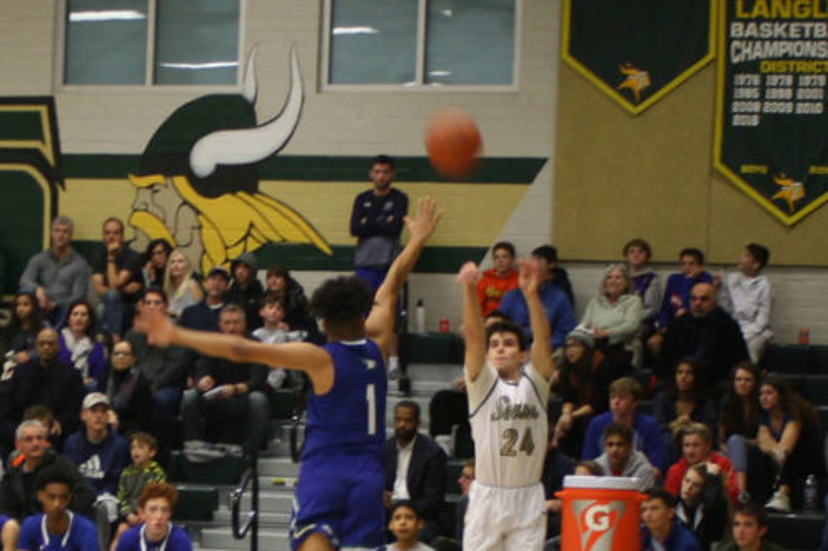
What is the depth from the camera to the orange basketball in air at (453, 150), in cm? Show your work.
Edge pixels: (453, 110), (453, 180)
Real size across the view ≈ 33.6 cm
Size in pixels = 180 - 110 = 70 px
Focal length ≈ 1860 px
Distance from the camera = focal length × real size / size in pixels = 1860 × 33.6 / 70 = 892.8 cm
